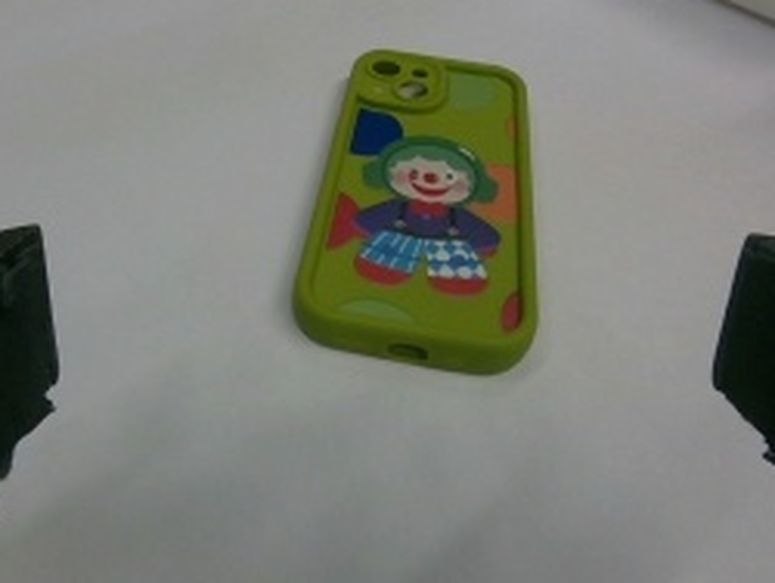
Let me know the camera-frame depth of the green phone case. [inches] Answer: 8.4 inches
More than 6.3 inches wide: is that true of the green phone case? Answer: No
